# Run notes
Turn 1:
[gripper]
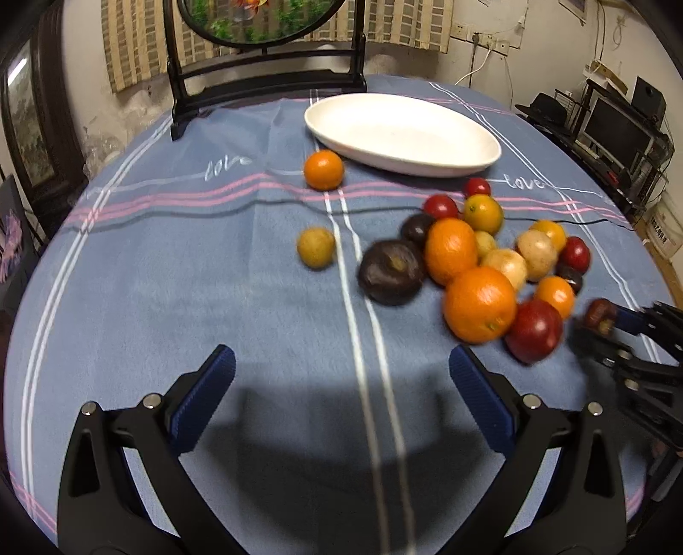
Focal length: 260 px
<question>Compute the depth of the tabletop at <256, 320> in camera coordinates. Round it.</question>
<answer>It's 15cm away.</answer>
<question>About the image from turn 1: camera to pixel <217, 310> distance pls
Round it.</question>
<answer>16cm.</answer>
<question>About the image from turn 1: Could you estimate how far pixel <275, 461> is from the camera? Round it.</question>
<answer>The camera is 10cm from pixel <275, 461>.</answer>
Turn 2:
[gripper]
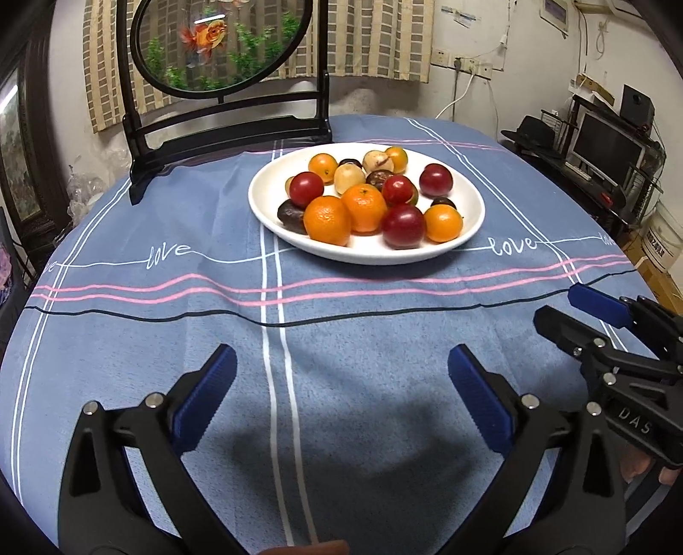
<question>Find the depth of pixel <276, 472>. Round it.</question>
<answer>Roughly 11cm from the viewpoint.</answer>
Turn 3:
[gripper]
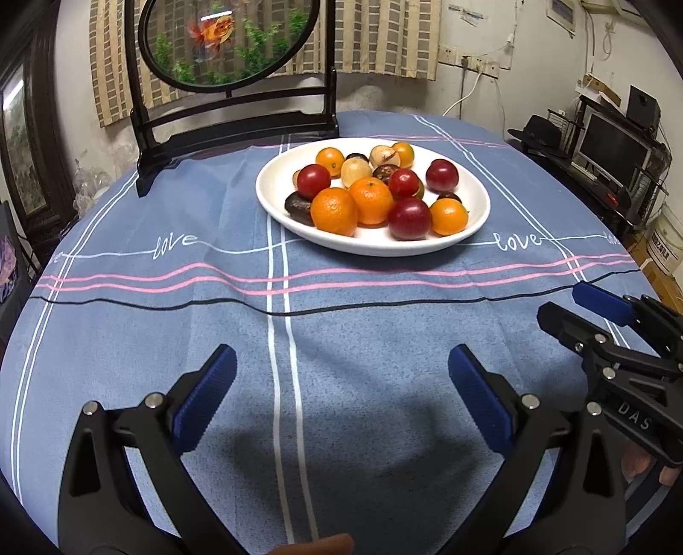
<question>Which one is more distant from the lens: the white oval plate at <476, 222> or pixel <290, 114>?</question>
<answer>Probably pixel <290, 114>.</answer>
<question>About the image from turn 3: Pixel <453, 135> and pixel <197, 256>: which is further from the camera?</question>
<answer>Pixel <453, 135> lies farther out.</answer>
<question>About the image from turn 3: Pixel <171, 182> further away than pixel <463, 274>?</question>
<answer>Yep.</answer>
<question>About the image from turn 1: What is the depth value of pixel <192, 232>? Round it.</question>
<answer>Roughly 20cm.</answer>
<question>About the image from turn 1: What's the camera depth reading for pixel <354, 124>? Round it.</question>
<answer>Somewhere near 33cm.</answer>
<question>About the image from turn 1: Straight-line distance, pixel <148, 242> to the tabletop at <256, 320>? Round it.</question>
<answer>About 14cm apart.</answer>
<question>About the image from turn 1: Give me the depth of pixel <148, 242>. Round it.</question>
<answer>19cm, roughly.</answer>
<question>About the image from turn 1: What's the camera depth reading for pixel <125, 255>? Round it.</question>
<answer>That's 18cm.</answer>
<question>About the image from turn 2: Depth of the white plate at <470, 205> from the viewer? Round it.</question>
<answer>Roughly 26cm.</answer>
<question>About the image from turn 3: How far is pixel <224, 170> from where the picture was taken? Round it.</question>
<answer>Close to 35cm.</answer>
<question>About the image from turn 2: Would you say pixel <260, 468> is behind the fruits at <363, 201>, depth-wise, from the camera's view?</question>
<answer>Nope.</answer>
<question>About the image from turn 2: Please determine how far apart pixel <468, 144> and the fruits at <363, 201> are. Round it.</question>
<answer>Roughly 38cm in a straight line.</answer>
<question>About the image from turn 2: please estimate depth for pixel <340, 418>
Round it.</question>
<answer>The depth is 14cm.</answer>
